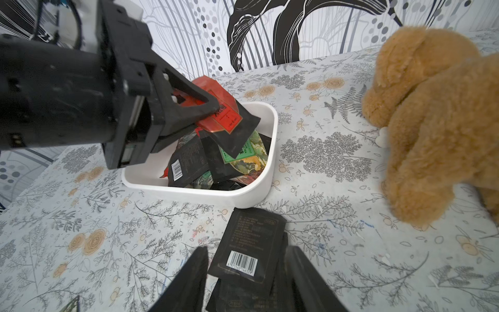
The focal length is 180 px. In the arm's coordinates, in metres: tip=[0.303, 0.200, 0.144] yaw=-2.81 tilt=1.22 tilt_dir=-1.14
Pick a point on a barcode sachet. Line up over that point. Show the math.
Barcode sachet: at (240, 261)
Where the gripper would land: (279, 290)
Gap right in the image ≈ -0.043 m
Gap up in the image ≈ 0.026 m
Image right, in the arm's axes = (cos(yaw), sin(yaw)) = (cos(-2.81), sin(-2.81)) = (-0.946, -0.326)
Image up, in the arm's axes = (-sin(yaw), cos(yaw)) = (0.326, -0.946)
Move = gap right × image right + gap up × image up = -0.043 × (-0.946, -0.326) + 0.026 × (0.326, -0.946) = (0.049, -0.011) m
Goal = tip + move = (0.303, 0.200) + (0.049, -0.011) = (0.352, 0.189) m
Length of the move = √(0.049² + (-0.011)²) = 0.050 m
Lined up before moving (within 0.02 m)? 0.050 ≥ 0.02, so no
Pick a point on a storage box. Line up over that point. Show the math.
Storage box: at (141, 176)
Where the gripper would land: (279, 290)
Gap right in the image ≈ -0.211 m
Gap up in the image ≈ 0.149 m
Image right, in the arm's axes = (cos(yaw), sin(yaw)) = (cos(-2.81), sin(-2.81)) = (-0.946, -0.326)
Image up, in the arm's axes = (-sin(yaw), cos(yaw)) = (0.326, -0.946)
Move = gap right × image right + gap up × image up = -0.211 × (-0.946, -0.326) + 0.149 × (0.326, -0.946) = (0.248, -0.072) m
Goal = tip + move = (0.303, 0.200) + (0.248, -0.072) = (0.551, 0.128) m
Length of the move = √(0.248² + (-0.072)²) = 0.258 m
Lined up before moving (within 0.02 m)? 0.258 ≥ 0.02, so no
